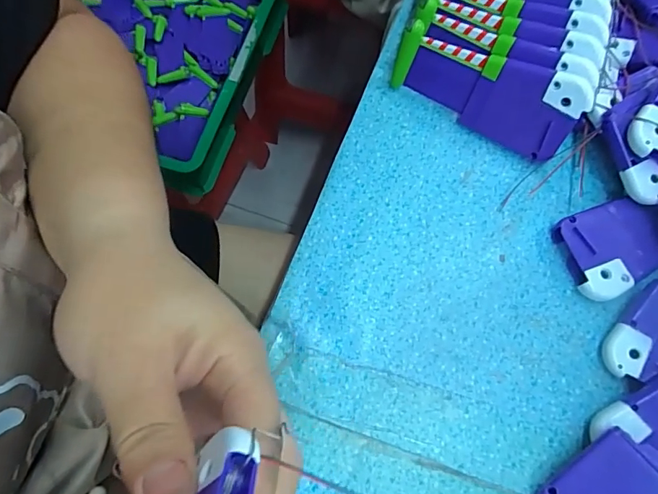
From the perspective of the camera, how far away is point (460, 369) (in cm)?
24.8

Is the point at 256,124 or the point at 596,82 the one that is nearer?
the point at 596,82

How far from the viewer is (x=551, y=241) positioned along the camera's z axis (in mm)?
272

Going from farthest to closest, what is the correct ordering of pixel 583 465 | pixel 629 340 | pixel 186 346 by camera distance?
pixel 629 340
pixel 583 465
pixel 186 346

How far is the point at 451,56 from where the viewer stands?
28.2 cm

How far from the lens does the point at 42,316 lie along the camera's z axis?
24.0 centimetres

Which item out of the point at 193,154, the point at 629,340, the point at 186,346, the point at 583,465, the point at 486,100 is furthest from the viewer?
the point at 193,154

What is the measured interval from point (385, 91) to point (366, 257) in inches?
4.77

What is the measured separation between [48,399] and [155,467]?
0.16 m

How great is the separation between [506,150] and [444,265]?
9.0 cm

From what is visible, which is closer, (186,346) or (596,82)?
(186,346)

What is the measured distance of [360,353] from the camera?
0.25 metres

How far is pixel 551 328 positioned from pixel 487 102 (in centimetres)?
14.4

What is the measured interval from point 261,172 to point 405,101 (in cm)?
86.1

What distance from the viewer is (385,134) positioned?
30.1 cm

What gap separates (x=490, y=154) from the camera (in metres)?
0.29

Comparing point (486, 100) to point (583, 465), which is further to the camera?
point (486, 100)

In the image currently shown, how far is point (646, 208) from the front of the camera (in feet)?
0.87

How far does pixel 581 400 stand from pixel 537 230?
10.0 centimetres

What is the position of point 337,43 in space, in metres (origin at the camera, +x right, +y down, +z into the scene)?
(0.025, -0.529, 1.201)

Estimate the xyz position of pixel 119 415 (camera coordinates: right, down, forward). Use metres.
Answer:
(-0.064, 0.052, 0.142)

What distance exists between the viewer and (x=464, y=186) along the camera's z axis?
287mm

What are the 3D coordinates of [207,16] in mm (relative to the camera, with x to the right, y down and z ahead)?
(-163, -312, 634)
